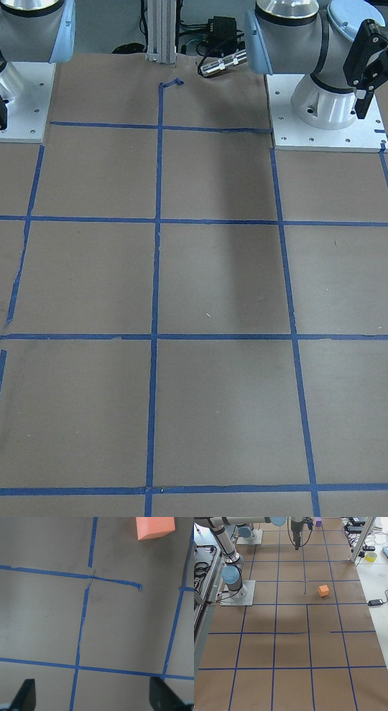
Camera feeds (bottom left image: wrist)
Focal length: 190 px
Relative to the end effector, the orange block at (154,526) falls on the right.
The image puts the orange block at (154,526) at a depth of 0.388 metres.
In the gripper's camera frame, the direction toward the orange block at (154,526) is up.
